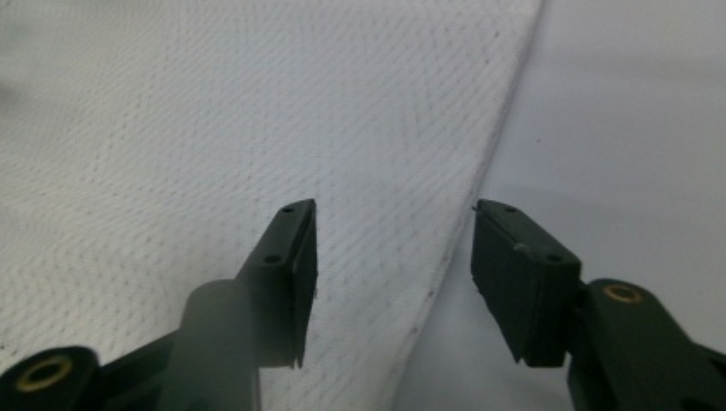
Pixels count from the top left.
the plain sheet at (632, 110) depth estimate:
14 cm
the spot at (408, 206) depth estimate:
14 cm
the spot at (644, 307) depth estimate:
6 cm
the spot at (618, 21) depth estimate:
15 cm
the spot at (370, 175) depth estimate:
15 cm
